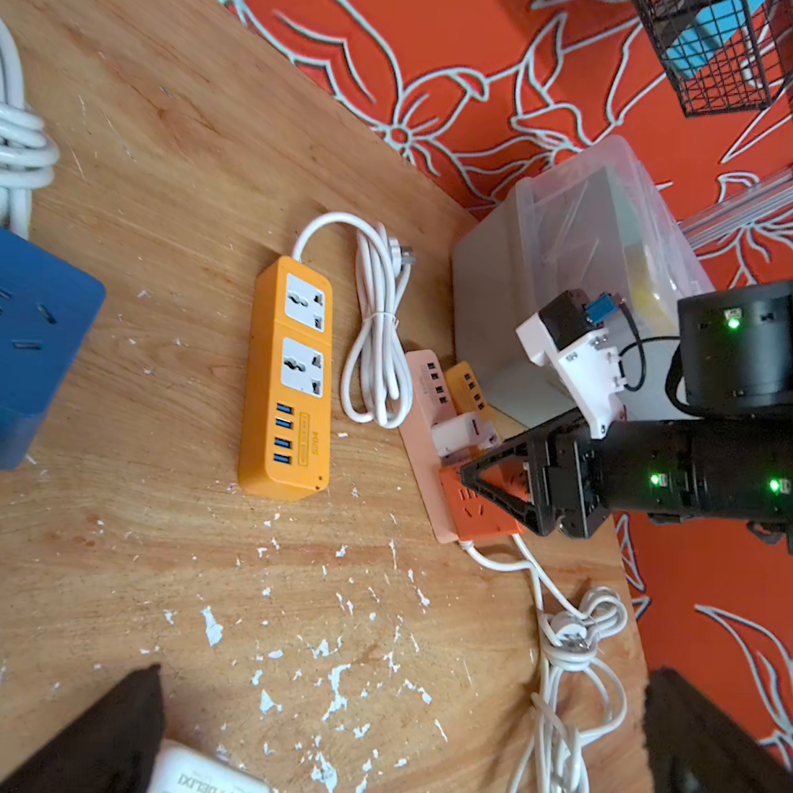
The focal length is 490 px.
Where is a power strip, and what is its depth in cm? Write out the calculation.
Position in the image: (285, 436)
Opposite edges: (247, 375), (327, 381)
Apparent span = √((327 − 247)² + (381 − 375)²) = 80 px
True span ≈ 5.3 cm
Depth = focal length × true span / apparent span = 490 × 5.3 / 80 = 32.5 cm
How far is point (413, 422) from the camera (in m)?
0.447
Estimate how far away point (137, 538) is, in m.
0.255
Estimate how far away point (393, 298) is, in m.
0.413
